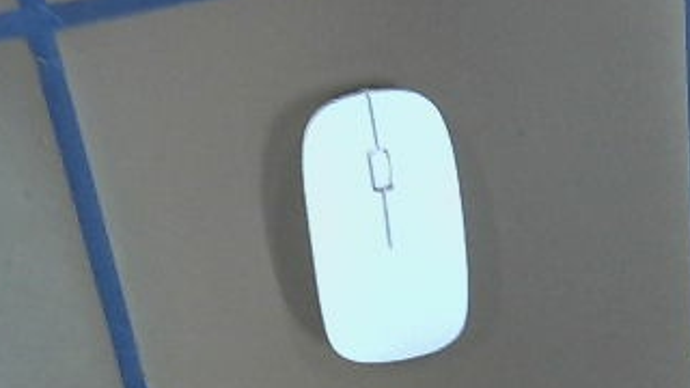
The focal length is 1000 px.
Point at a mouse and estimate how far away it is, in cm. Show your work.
Location: (378, 169)
Endpoints: (369, 88), (402, 358)
Apparent size = sqrt((402 - 369)**2 + (358 - 88)**2) = 272 px
True size ~ 11.0 cm
Distance from the camera = focal length * true size / apparent size = 1000 * 11.0 / 272 = 40.4 cm
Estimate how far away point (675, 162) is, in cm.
39.3
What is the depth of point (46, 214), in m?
0.395
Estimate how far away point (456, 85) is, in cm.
38.0
